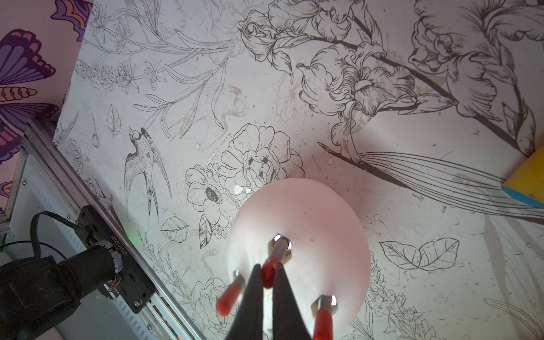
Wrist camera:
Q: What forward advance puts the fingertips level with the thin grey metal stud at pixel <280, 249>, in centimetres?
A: approx. 1.8 centimetres
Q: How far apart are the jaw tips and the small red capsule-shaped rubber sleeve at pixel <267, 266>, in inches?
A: approx. 0.2 inches
